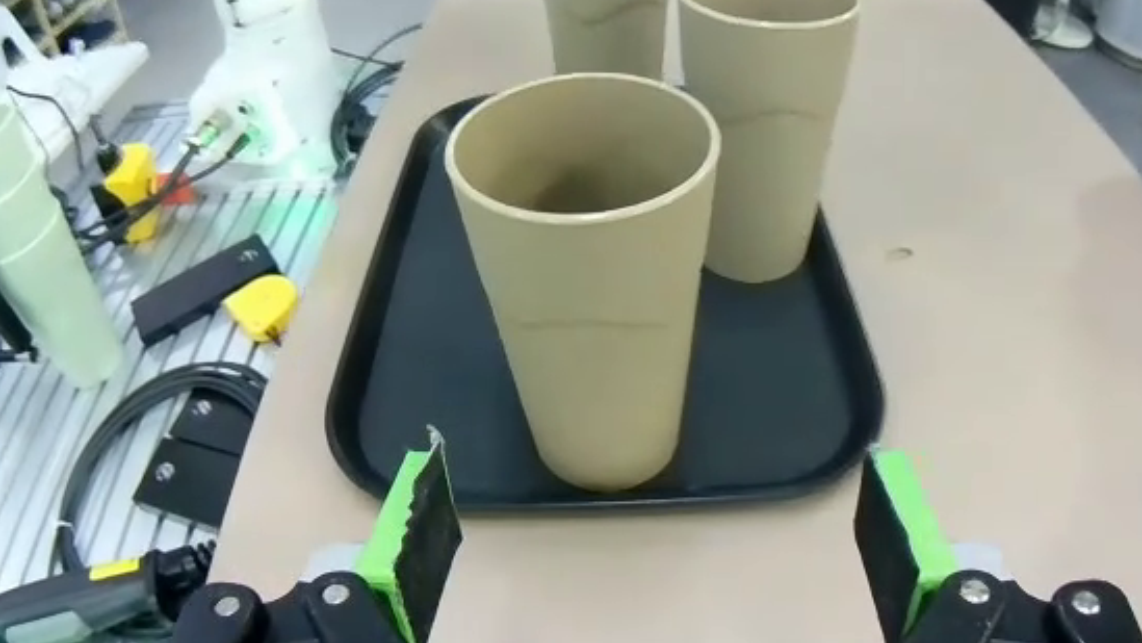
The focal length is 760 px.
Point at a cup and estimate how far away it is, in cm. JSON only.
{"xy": [581, 175], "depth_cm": 28.7}
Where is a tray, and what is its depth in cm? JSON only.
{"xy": [785, 406], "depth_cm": 34.6}
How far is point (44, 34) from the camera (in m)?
2.156
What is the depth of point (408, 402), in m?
0.351
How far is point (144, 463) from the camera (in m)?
0.477
